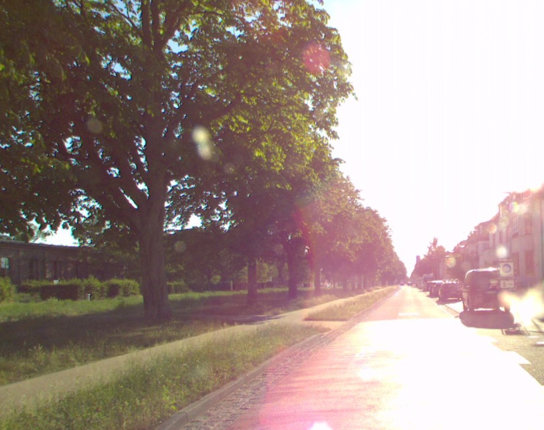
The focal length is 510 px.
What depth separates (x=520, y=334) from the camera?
12394mm

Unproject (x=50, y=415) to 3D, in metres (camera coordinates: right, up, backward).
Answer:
(-2.32, -2.19, -6.14)

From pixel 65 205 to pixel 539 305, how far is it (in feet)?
64.2

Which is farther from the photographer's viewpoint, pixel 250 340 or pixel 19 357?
pixel 250 340

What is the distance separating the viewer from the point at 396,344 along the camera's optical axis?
1079 cm

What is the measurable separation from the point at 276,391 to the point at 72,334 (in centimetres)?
905

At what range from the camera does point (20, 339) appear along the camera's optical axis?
1357 cm

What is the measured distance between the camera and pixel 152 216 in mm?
17963

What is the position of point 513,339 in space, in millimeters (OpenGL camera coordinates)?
(5823, -2922, -11148)

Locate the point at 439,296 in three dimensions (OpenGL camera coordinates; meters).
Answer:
(13.67, -6.46, -39.37)

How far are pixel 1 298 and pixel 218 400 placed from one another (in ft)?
144

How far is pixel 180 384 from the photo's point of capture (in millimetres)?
7278

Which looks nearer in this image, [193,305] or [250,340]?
[250,340]

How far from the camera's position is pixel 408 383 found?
259 inches

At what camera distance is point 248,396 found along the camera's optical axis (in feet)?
22.6

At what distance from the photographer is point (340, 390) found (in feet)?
21.7

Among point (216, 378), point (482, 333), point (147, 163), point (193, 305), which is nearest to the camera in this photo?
point (216, 378)

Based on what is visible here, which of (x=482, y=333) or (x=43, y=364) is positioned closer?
(x=43, y=364)

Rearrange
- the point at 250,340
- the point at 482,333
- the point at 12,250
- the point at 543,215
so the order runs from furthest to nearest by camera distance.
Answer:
1. the point at 12,250
2. the point at 543,215
3. the point at 482,333
4. the point at 250,340

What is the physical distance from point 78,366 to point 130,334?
4225 millimetres

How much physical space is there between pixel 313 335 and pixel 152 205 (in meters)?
7.24

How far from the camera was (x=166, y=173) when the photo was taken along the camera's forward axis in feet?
63.3

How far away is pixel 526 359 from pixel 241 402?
502cm
